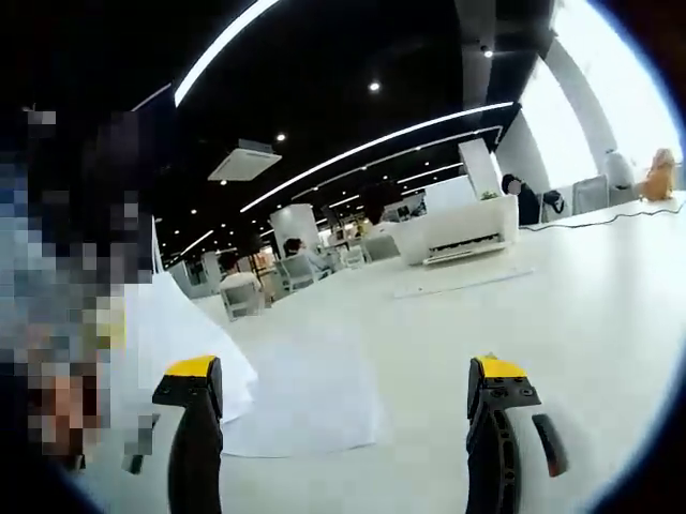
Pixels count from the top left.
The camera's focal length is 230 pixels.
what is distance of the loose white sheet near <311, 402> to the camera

Somewhere near 17.6 cm.

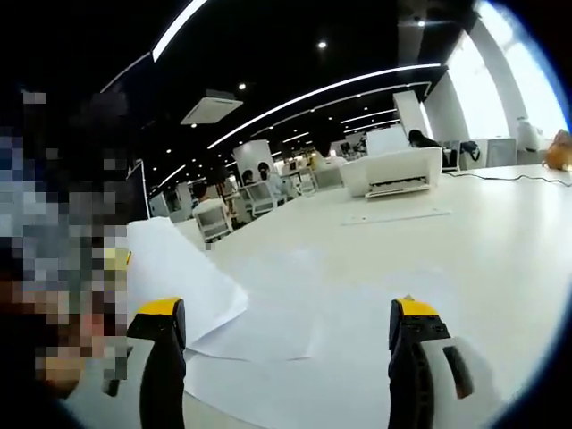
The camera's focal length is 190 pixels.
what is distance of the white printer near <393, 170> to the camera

Somewhere near 62.3 cm.

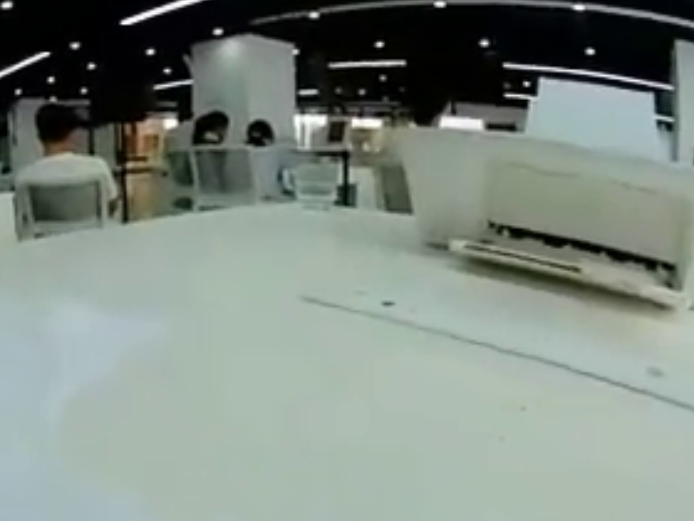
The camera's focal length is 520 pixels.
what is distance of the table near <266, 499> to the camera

Somewhere near 15.1 cm.

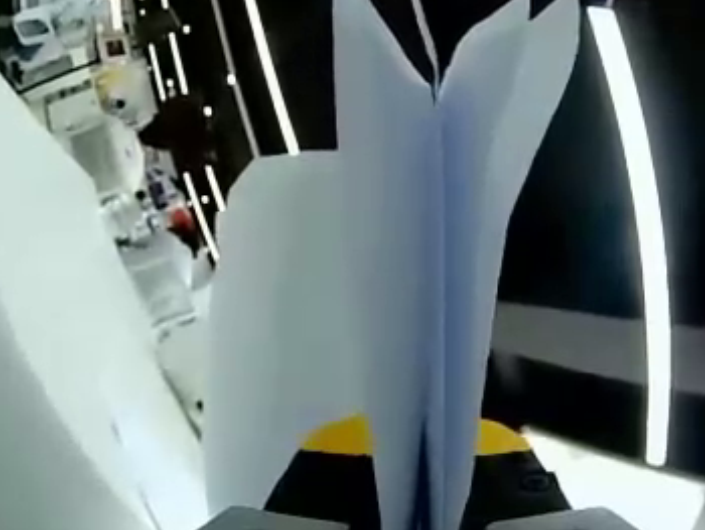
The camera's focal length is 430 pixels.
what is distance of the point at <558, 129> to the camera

Somewhere near 207.8 cm.

